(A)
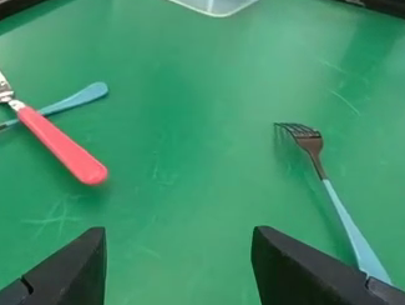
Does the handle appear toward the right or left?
left
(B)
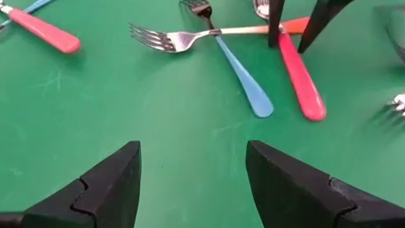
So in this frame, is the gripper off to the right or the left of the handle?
left
